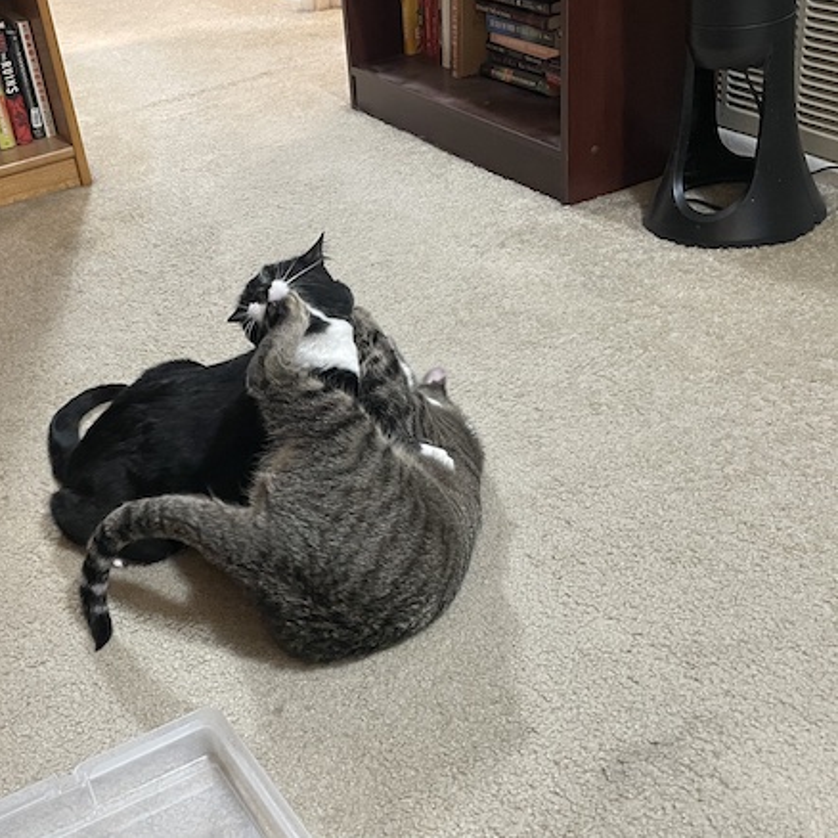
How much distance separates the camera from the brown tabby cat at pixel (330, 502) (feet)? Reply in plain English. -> That's 6.3 ft.
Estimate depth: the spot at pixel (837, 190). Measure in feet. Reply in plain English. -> It's roughly 8.8 ft from the lens.
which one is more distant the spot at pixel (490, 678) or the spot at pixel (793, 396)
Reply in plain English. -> I'd go with the spot at pixel (793, 396).
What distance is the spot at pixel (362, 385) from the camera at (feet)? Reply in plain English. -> 6.6 ft, roughly.
